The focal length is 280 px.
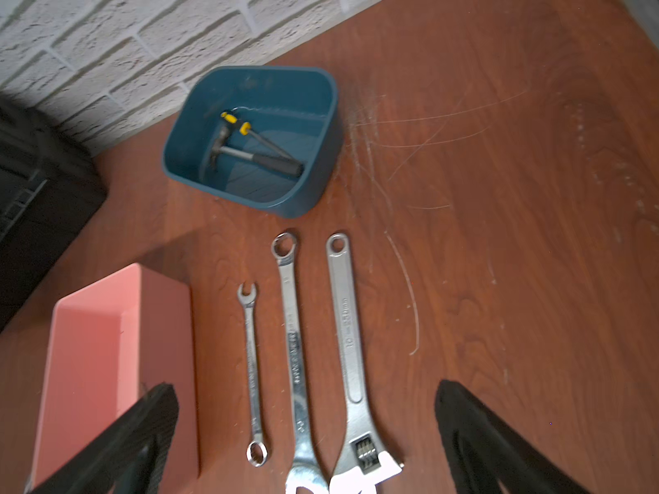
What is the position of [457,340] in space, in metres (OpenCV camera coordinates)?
(0.112, 0.077, 0.256)

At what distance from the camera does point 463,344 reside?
10.01 inches

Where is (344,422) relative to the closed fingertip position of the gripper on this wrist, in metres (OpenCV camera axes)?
(0.019, 0.107, 0.172)

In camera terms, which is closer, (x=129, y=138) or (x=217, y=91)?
(x=217, y=91)

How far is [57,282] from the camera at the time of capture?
1.623 ft

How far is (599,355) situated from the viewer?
0.226 meters

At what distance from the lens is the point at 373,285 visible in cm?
29.2

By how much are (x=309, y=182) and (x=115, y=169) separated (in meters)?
0.485

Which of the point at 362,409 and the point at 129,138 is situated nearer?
the point at 362,409

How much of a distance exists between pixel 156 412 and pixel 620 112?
39.4 centimetres

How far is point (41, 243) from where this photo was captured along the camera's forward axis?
0.470 meters

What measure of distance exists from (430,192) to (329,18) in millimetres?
332

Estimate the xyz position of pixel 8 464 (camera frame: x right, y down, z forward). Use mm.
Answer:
(-524, 332, 418)

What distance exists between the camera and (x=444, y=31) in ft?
1.145

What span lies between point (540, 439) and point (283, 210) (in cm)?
28.7

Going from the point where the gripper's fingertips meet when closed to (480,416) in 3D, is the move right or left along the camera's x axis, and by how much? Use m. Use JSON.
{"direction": "right", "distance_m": 0.049}

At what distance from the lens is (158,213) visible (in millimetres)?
446

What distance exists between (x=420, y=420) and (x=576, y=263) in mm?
181

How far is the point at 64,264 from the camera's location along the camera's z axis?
50.2 cm

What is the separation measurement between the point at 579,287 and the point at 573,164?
0.346 ft

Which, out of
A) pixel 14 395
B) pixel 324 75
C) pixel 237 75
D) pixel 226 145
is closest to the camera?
pixel 324 75

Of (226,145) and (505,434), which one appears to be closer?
(505,434)

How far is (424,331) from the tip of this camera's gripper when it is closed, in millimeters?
196

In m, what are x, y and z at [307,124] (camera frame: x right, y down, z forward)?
(-0.031, -0.154, 0.369)

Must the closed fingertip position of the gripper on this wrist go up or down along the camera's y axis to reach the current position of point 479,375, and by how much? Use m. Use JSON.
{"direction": "down", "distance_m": 0.051}

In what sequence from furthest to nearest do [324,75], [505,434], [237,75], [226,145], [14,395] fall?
[14,395]
[226,145]
[237,75]
[324,75]
[505,434]

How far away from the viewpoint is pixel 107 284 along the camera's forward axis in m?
0.326
